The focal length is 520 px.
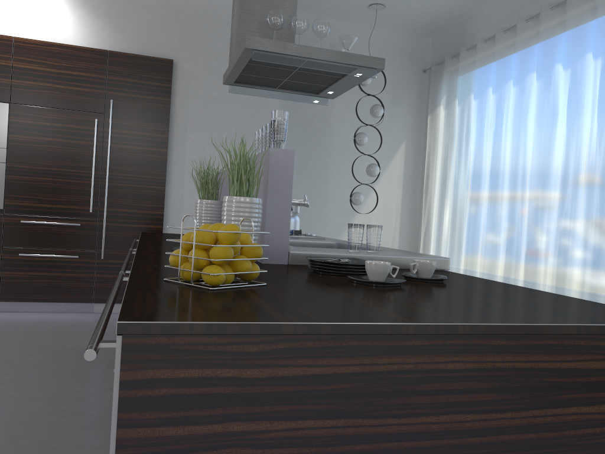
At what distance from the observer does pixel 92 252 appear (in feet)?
16.3

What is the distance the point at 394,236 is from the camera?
22.5 feet

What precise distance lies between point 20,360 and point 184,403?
3.04m

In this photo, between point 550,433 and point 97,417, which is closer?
point 550,433

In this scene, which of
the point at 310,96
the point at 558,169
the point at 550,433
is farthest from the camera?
the point at 558,169

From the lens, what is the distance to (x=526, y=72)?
5021 millimetres

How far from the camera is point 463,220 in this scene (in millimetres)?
5896

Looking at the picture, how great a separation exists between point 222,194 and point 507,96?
3467mm

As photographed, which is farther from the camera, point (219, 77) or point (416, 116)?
point (416, 116)

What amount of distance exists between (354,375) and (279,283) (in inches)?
20.6

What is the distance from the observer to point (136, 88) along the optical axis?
502 cm

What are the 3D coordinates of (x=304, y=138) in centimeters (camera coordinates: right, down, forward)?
(3, -109, 647)

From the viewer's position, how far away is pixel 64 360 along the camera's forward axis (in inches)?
136

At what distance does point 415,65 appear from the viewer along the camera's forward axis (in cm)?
687

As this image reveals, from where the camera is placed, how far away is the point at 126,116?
5006 millimetres

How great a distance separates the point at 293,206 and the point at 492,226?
7.70 feet

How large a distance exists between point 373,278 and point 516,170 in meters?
4.00

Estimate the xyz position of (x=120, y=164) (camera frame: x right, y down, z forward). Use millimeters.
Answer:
(-1736, -601, 5006)

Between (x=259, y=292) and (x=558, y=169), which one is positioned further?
(x=558, y=169)

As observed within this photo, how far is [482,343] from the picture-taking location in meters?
1.04

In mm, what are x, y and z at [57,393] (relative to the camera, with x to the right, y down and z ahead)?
(-1329, 906, 2843)

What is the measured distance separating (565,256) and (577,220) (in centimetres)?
31

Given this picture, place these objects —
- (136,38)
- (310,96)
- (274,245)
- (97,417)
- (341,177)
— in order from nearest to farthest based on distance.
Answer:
(274,245), (97,417), (310,96), (136,38), (341,177)
